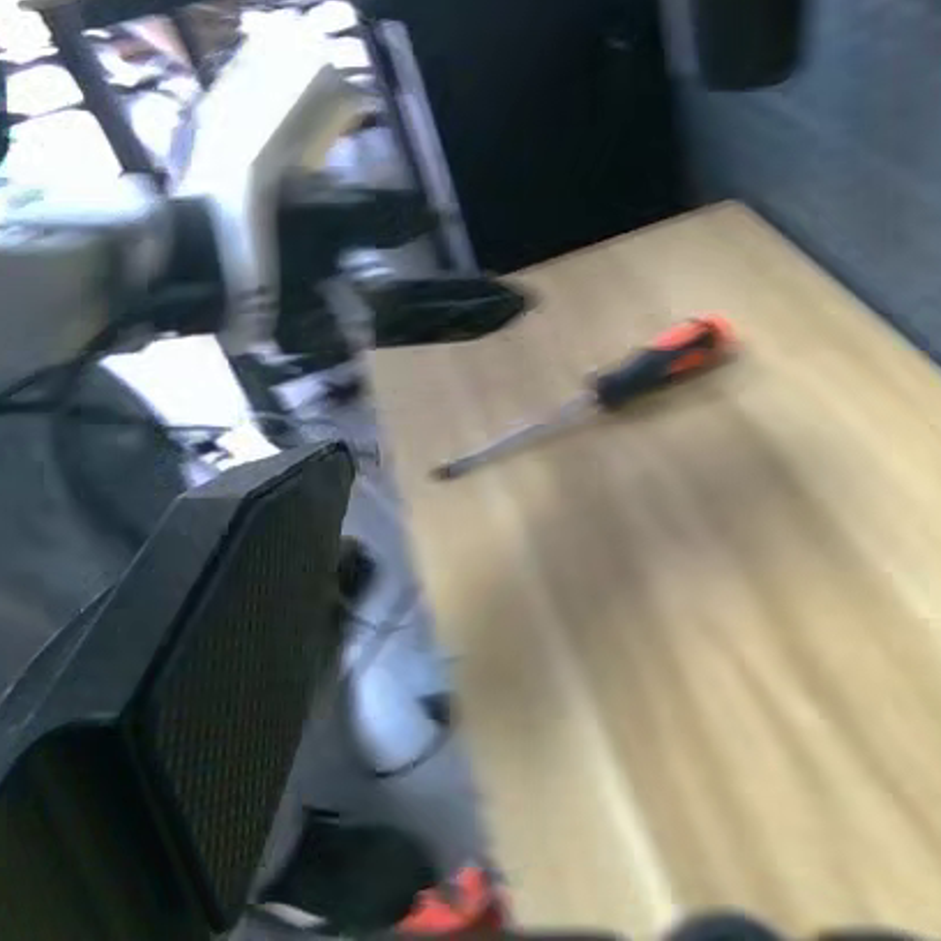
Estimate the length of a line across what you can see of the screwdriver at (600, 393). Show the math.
True span ≈ 18.7 cm
Edge pixels: (434, 477), (733, 327)
Apparent span = √((733 − 434)² + (477 − 327)²) = 335 px
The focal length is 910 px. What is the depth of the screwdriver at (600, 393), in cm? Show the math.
Depth = focal length × true span / apparent span = 910 × 18.7 / 335 = 50.8 cm
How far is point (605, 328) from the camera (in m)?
0.55
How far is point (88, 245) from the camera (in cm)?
27.8
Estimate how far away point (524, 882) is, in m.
0.31
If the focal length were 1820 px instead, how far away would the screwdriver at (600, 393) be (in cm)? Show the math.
Depth = focal length × true span / apparent span = 1820 × 18.7 / 335 = 101.6 cm
